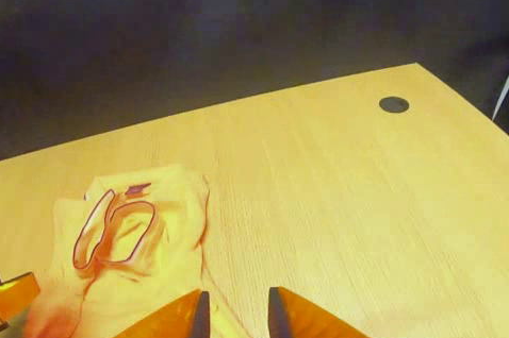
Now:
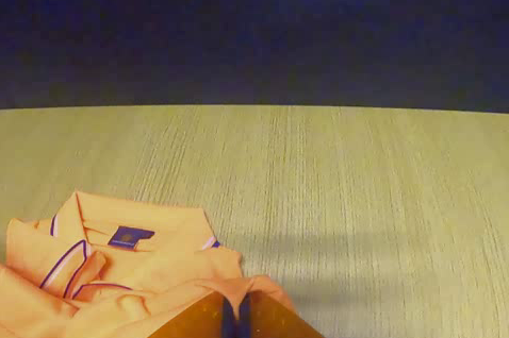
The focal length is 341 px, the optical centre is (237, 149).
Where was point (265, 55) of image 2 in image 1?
[195, 75]
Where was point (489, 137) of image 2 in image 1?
[359, 88]
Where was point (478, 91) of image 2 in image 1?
[343, 62]
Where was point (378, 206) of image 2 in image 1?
[286, 139]
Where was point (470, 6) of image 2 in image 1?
[311, 10]
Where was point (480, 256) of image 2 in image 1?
[361, 146]
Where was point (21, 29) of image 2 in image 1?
[31, 87]
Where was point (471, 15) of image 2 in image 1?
[314, 15]
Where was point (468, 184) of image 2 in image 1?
[345, 115]
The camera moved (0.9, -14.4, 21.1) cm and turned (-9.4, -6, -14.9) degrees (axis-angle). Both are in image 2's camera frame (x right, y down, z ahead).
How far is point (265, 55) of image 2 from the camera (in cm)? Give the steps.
In image 1: (195, 75)
Lens distortion: too large to triangulate
Depth by eye ~ 39.8 cm
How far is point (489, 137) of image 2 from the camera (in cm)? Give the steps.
In image 1: (359, 88)
Lens distortion: too large to triangulate
Depth by eye ~ 36.5 cm
